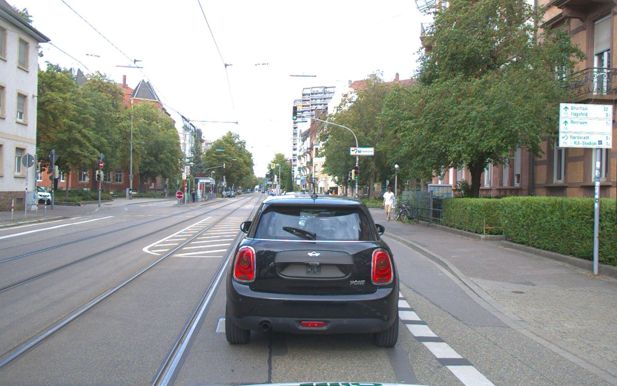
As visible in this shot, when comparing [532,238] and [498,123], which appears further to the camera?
[498,123]

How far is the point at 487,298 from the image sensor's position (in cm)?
779

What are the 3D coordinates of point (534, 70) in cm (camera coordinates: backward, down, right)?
(-1653, -361, 703)

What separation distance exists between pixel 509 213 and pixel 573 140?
14.5ft

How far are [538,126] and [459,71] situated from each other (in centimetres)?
411

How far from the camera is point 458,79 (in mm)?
17543

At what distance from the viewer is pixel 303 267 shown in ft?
15.2

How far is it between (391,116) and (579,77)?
7247 millimetres

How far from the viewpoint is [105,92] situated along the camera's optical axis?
235 ft

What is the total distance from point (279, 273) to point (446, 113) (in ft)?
48.7

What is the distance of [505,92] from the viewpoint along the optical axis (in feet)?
51.7

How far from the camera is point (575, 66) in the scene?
20.1 m

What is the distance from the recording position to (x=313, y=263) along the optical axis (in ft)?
15.3

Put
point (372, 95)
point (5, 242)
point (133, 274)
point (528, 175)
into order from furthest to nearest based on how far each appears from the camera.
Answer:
point (372, 95)
point (528, 175)
point (5, 242)
point (133, 274)

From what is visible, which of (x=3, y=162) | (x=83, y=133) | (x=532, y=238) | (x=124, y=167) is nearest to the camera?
(x=532, y=238)

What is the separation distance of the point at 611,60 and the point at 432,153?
22.4 feet

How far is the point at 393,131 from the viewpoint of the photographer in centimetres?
1956

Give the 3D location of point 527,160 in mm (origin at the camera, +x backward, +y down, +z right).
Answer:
(-23297, -1268, 9622)

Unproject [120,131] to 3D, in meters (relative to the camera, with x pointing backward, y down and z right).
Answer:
(-70.17, -7.58, -26.03)

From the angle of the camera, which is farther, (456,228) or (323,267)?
(456,228)

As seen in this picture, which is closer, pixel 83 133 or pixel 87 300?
pixel 87 300

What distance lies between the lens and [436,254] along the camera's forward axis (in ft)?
40.6

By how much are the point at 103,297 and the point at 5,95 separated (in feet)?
86.0
